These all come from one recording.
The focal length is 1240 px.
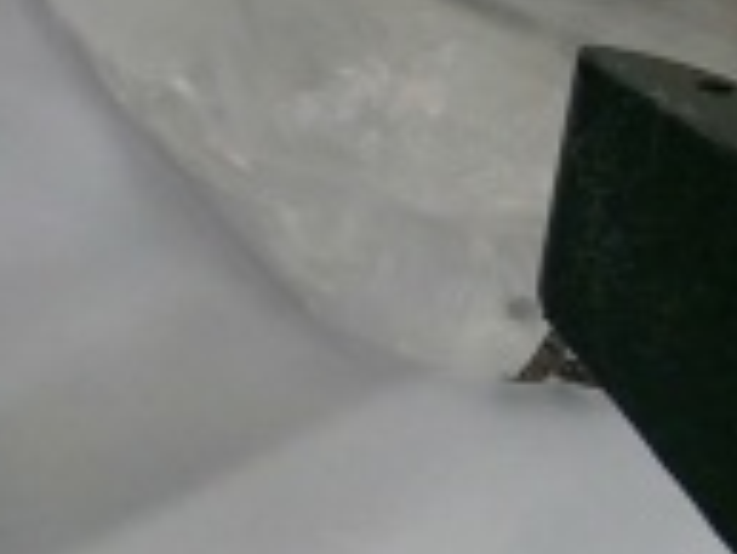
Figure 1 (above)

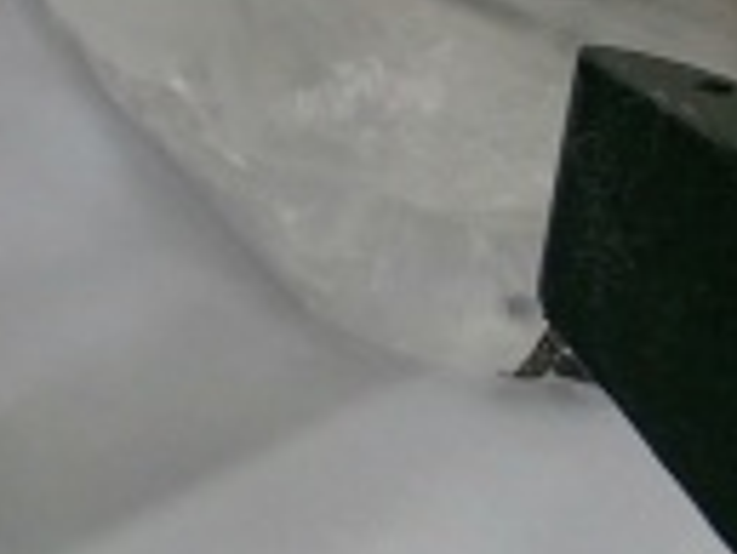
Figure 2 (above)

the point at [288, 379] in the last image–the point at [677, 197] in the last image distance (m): 0.081
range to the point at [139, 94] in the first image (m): 0.182
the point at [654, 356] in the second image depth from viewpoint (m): 0.103
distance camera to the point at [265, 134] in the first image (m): 0.186
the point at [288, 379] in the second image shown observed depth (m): 0.170
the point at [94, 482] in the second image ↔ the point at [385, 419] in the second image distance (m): 0.041
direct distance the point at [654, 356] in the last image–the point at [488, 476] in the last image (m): 0.075
